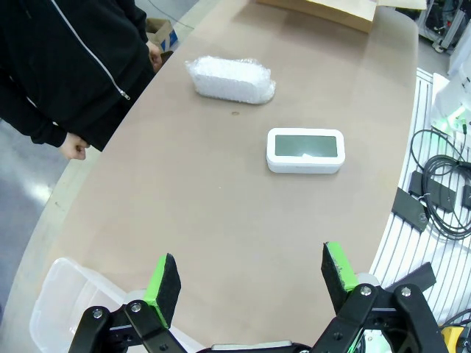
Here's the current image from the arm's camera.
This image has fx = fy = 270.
1. the white digital clock, width
[A] 0.04 m
[B] 0.08 m
B
2. Would the white casing at (306,165) go between two walls 0.12 m apart?
[A] Yes
[B] No
A
3. Measure the white digital clock for me, longest side.
[A] 0.24 m
[B] 0.14 m
B
4. How long is the white casing at (306,165) from one end to the other?
[A] 0.26 m
[B] 0.07 m
[C] 0.14 m
C
